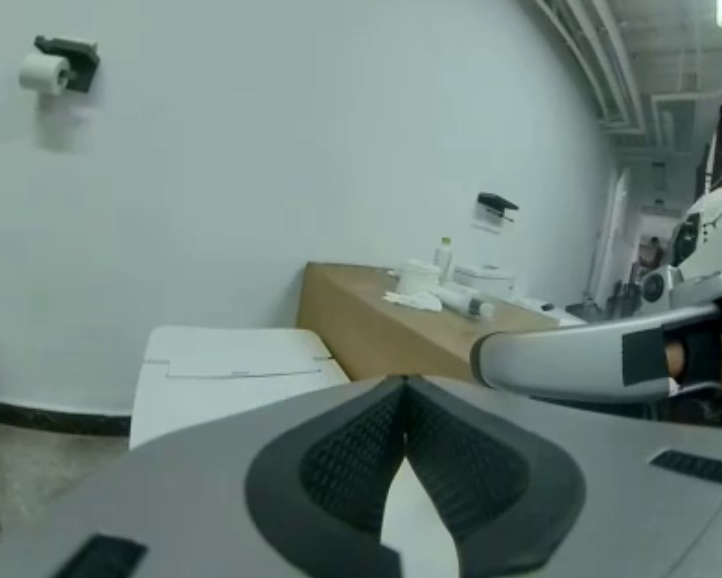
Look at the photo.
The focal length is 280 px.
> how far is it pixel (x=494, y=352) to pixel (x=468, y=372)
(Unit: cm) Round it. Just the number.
30
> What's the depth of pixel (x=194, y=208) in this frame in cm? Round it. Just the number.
70
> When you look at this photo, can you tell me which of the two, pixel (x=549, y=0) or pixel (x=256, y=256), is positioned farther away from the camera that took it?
pixel (x=549, y=0)
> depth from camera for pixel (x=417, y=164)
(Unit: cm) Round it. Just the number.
102
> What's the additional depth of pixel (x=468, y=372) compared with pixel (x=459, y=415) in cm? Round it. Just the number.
30
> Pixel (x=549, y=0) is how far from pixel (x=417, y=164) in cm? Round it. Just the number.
171
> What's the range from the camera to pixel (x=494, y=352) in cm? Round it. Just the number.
11
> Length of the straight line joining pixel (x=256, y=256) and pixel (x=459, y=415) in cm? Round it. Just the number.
84
